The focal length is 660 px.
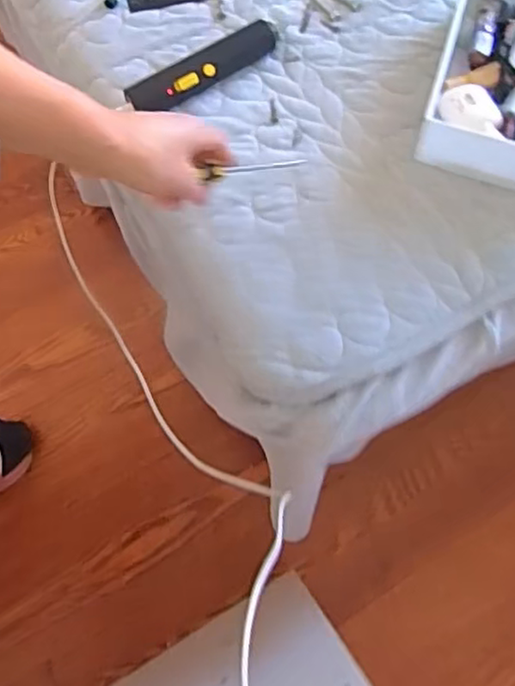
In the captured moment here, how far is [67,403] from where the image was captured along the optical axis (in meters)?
0.993

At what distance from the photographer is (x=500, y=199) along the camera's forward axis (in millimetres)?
576

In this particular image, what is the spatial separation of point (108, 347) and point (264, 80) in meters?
0.513

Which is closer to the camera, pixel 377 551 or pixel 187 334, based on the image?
pixel 187 334

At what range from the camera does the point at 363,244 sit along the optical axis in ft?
1.846

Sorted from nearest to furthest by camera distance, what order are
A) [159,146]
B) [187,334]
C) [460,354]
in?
[159,146]
[460,354]
[187,334]

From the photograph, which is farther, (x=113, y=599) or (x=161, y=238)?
(x=113, y=599)

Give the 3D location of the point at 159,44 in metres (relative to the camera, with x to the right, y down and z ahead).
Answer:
(-0.100, -0.302, 0.619)

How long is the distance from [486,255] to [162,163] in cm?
30.8

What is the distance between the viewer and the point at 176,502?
970mm

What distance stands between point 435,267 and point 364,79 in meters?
0.208

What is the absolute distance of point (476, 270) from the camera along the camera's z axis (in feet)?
1.838

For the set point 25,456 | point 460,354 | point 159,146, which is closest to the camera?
point 159,146

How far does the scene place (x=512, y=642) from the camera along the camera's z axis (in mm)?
944

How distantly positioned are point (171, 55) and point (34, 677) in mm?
803

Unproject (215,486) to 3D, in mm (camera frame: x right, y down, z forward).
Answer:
(-58, 184, 966)

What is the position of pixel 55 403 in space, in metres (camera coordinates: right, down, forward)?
(-0.293, 0.077, 0.994)

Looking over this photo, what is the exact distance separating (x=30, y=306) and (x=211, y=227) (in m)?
0.542

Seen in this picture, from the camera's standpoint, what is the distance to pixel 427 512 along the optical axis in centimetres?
98.1

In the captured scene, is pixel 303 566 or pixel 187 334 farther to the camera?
pixel 303 566

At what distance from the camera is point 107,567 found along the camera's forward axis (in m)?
0.964

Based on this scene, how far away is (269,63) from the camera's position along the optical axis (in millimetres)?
619

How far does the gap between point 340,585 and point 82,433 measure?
0.405 m
